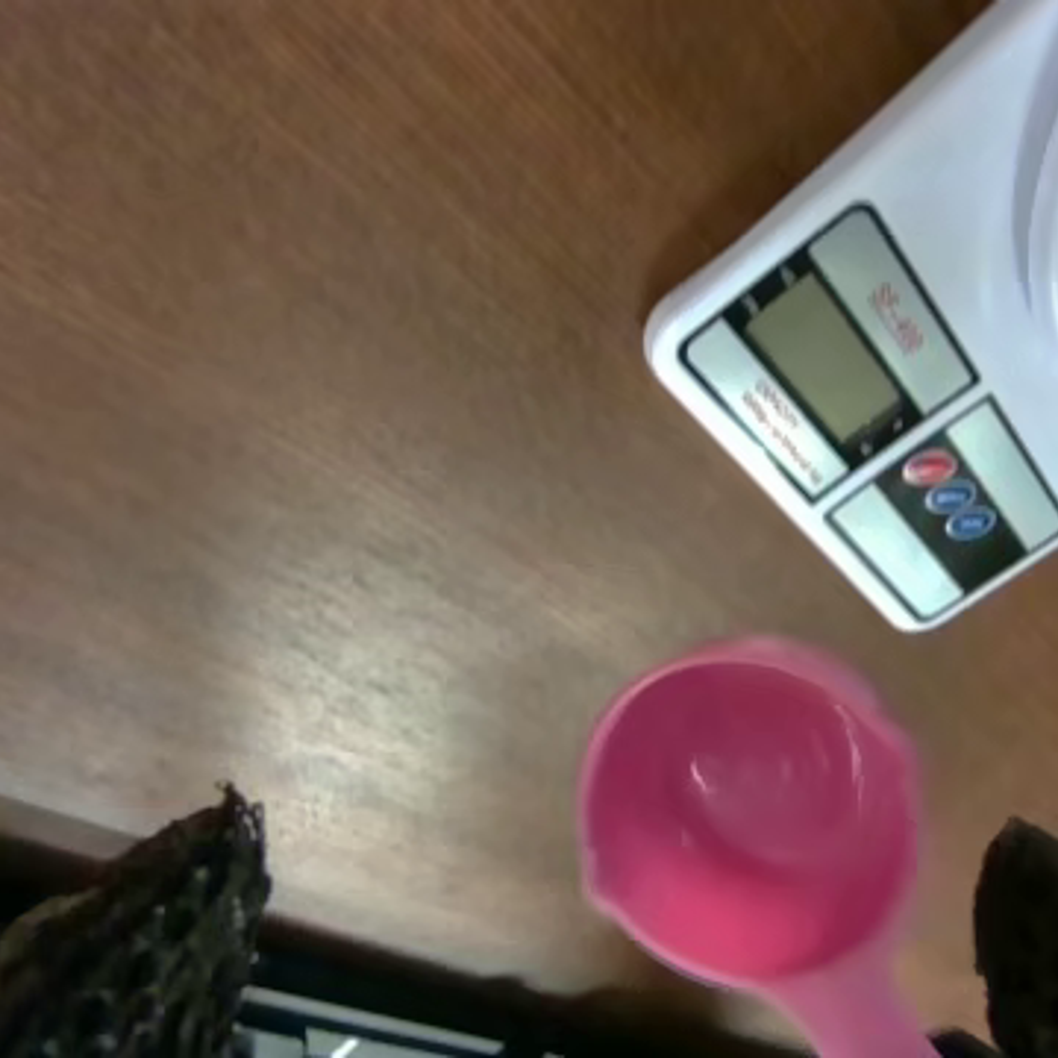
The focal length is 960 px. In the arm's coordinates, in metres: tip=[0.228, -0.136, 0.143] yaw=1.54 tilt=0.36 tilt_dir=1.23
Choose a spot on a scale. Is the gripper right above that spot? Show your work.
Scale: at (950, 351)
Spot straight below the gripper: (403, 330)
Error right in the image ~ 0.134 m
Error up in the image ~ -0.012 m
Image right, in the arm's axes = (cos(yaw), sin(yaw)) = (cos(1.54), sin(1.54)) = (0.031, 1.000)
Image up, in the arm's axes = (-sin(yaw), cos(yaw)) = (-1.000, 0.031)
Move = error right * image right + error up * image up = 0.134 * (0.031, 1.000) + (-0.012) * (-1.000, 0.031) = (0.016, 0.134) m
Goal = tip + move = (0.228, -0.136) + (0.016, 0.134) = (0.244, -0.002) m
Length of the move = sqrt(0.016**2 + 0.134**2) = 0.135 m
Lined up (within 0.02 m)? 0.135 >= 0.02, so no
